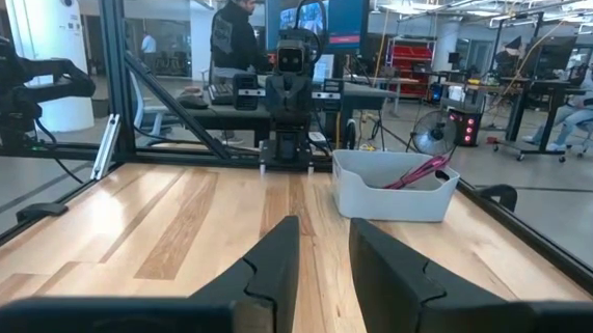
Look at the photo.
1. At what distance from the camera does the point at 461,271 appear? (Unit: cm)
The estimated depth of the point at 461,271 from the camera is 43.0 cm.
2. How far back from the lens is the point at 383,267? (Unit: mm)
From the lens, the point at 383,267 is about 76 mm away.
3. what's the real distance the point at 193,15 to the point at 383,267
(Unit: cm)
Straight-line distance, the point at 193,15 to the point at 383,267: 497.5 cm.
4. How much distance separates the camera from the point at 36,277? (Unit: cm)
From the lens, the point at 36,277 is about 36.5 cm away.
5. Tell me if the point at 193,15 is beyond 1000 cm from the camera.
No
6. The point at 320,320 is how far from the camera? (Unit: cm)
Looking through the camera, the point at 320,320 is about 33.6 cm away.
